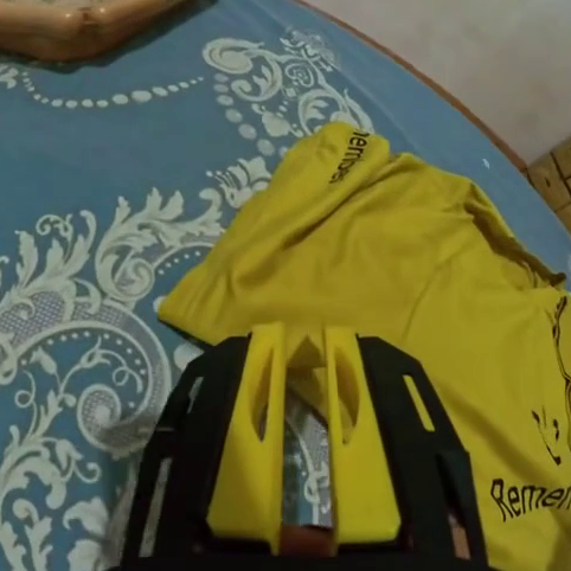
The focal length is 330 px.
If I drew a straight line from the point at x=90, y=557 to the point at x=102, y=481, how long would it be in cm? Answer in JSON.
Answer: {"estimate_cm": 6.1}
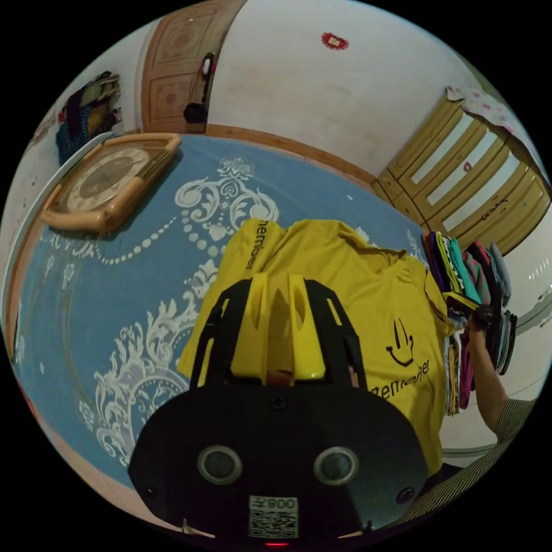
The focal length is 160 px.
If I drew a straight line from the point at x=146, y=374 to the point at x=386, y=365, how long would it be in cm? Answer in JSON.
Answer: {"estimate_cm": 58.1}
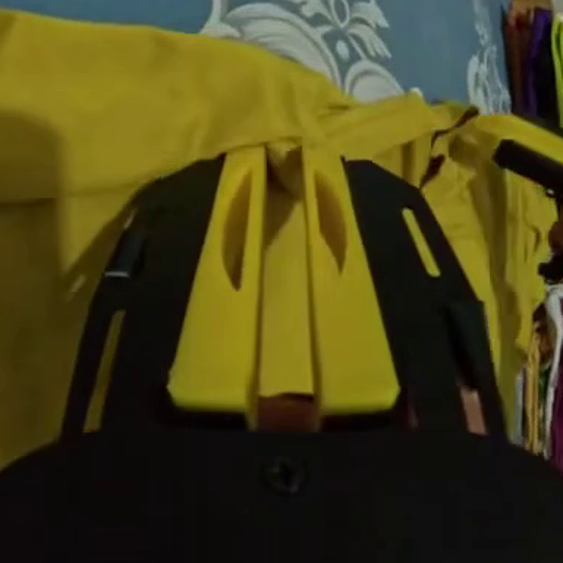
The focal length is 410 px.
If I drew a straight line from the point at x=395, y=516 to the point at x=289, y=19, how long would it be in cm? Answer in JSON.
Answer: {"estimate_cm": 29.7}
